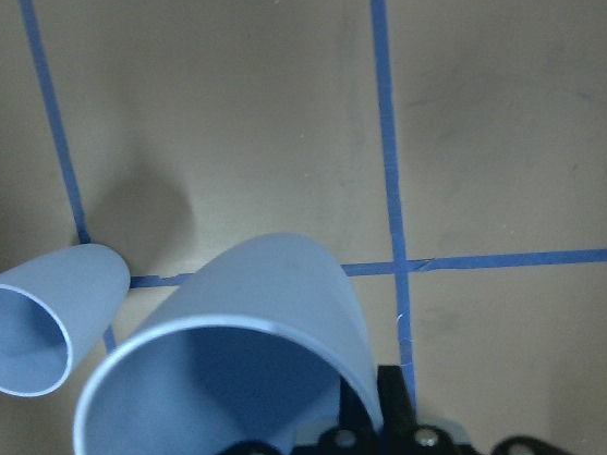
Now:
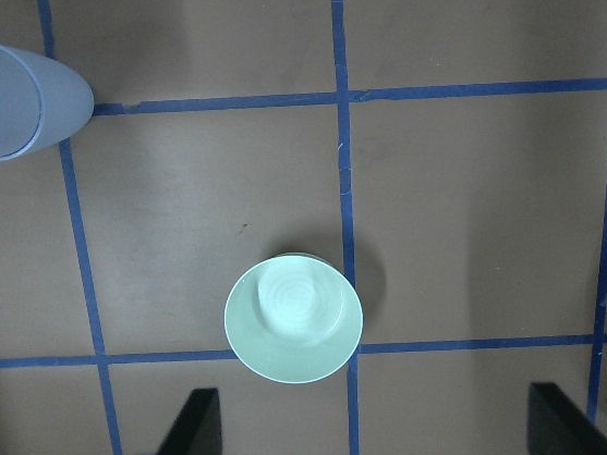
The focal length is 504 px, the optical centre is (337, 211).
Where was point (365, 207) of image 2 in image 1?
[429, 379]
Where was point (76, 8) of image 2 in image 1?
[104, 181]
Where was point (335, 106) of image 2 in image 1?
[392, 276]
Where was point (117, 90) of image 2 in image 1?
[152, 261]
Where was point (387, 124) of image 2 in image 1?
[453, 295]
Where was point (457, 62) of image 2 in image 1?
[536, 228]
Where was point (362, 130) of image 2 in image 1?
[423, 301]
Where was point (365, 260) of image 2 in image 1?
hidden
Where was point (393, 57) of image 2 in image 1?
[459, 224]
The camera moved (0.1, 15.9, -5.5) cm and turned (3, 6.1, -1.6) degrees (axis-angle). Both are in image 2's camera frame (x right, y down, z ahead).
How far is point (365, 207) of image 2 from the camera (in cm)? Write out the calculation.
In image 1: (429, 379)
Lens distortion: small
Without the rotation = (429, 379) rotated by (-3, -6.1, 1.6) degrees = (371, 408)
Shift in y = 408 - 207 = 201 px
Pixels from centre = 408 - 211 = 197 px
Depth = (focal length * move down - pixels from centre * move ahead) / shift = (504 * 15.9 - 197 * (-5.5)) / 201 = (8013.6 - (-1083.5)) / 201 = 9097.1 / 201 = 45.3 cm
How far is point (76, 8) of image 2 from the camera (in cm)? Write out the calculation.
In image 1: (104, 181)
Lens distortion: small
Without the rotation = (104, 181) rotated by (-3, -6.1, 1.6) degrees = (36, 199)
Shift in y = 199 - 8 = 191 px
Pixels from centre = 199 - 211 = -12 px
Depth = (focal length * move down - pixels from centre * move ahead) / shift = (504 * 15.9 - (-12) * (-5.5)) / 191 = (8013.6 - 66) / 191 = 7947.6 / 191 = 41.6 cm
